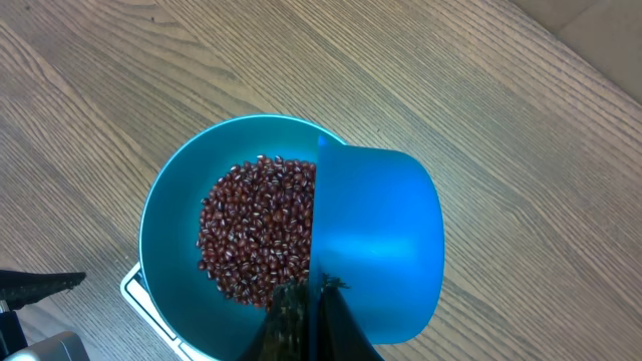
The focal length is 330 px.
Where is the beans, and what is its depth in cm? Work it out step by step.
Location: (256, 231)
Edge pixels: (247, 304), (263, 155)
Apparent span = √((263 - 247)² + (304 - 155)²) = 150 px
Actual span ≈ 12.2 cm
Depth = focal length × actual span / apparent span = 330 × 12.2 / 150 = 26.8 cm
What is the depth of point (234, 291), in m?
0.262
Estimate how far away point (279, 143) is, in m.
0.260
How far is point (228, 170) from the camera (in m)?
0.270
